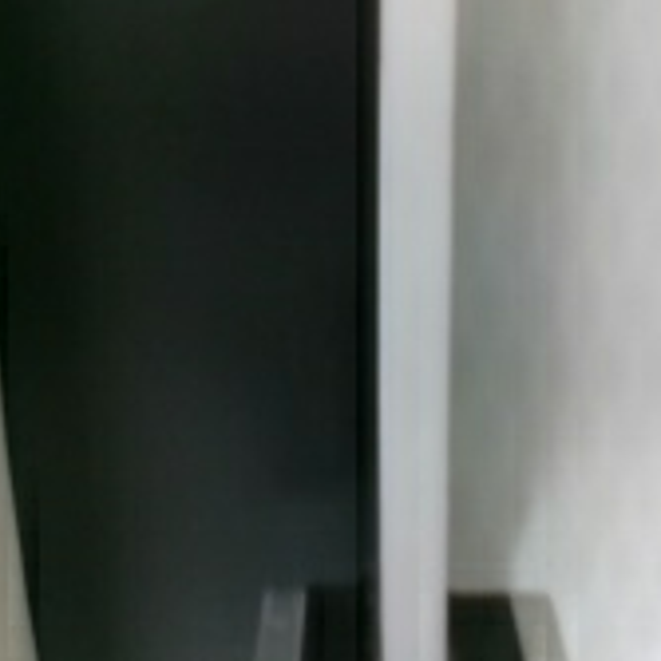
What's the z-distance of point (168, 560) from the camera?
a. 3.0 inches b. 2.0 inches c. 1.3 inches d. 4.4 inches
d
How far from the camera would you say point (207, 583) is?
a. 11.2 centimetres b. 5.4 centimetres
a
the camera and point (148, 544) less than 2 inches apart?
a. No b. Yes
a
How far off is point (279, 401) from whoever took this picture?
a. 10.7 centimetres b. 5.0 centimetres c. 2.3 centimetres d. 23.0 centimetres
a
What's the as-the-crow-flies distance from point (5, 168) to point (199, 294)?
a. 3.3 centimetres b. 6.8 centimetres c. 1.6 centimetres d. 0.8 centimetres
a
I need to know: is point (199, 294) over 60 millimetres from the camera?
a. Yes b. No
a
